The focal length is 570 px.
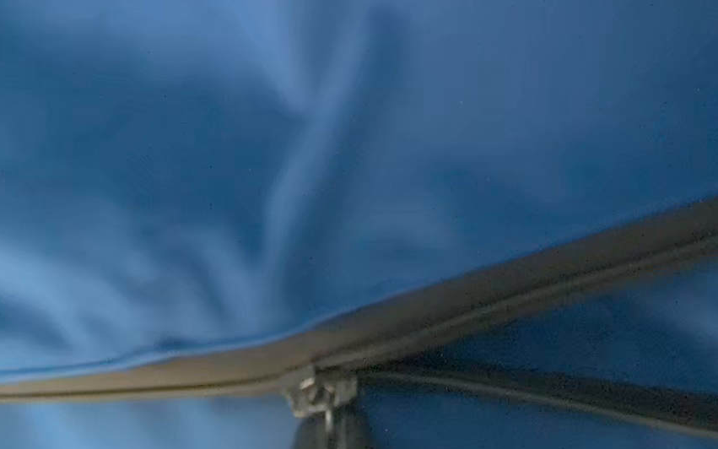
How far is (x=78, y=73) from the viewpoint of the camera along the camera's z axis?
5.18 inches

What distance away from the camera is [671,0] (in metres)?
0.110

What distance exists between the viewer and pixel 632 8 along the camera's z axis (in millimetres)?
111

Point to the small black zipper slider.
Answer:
(317, 392)

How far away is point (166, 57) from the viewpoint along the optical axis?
0.125 metres
